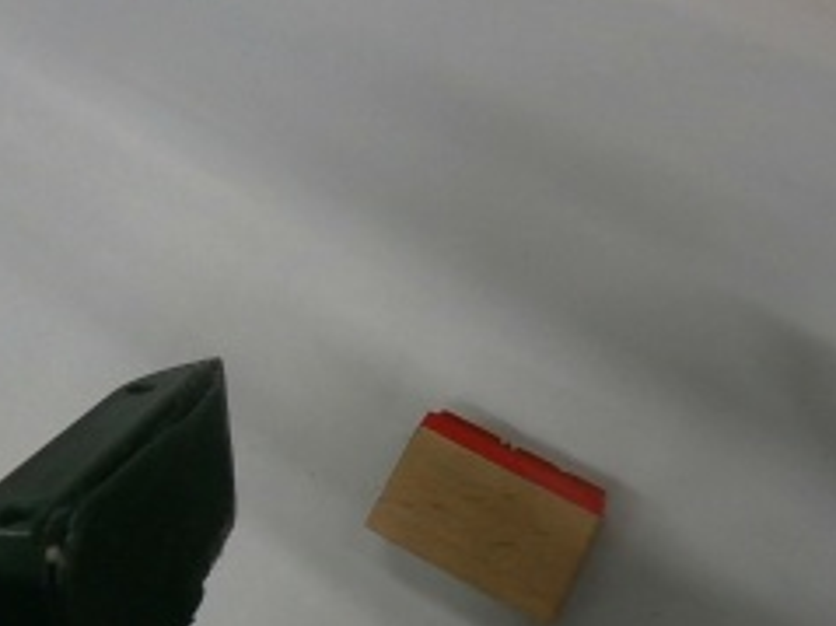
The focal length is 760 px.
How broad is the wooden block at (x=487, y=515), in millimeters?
24

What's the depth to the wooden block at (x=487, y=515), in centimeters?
13.0

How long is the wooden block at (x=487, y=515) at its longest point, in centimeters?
3.6

